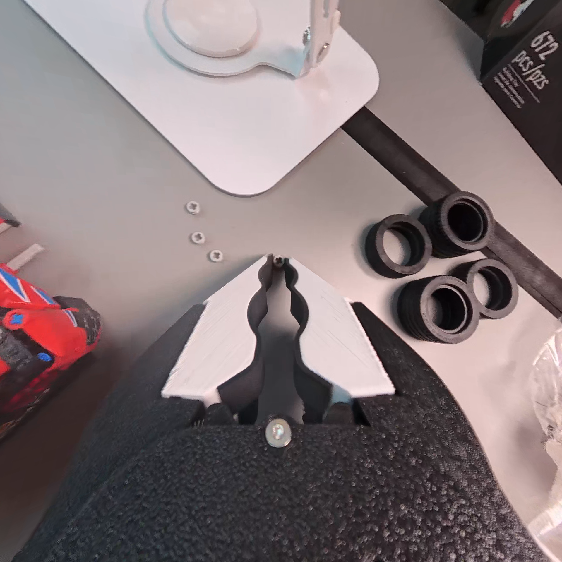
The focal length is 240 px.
Seen from the camera, the spot at (81, 259) lies at a depth of 137 mm.
The camera is separated from the spot at (501, 437) by 160 mm.
Seen from the camera, the spot at (62, 447) lies at a depth of 122 mm.
Relative to the camera, the spot at (548, 260) is deeper than the spot at (219, 212) by 36 mm.
The Euclidean distance from the spot at (273, 259) to the spot at (548, 260) measures 224 mm.
The direct distance between the spot at (219, 212) and the spot at (81, 259) works out to 84 mm.
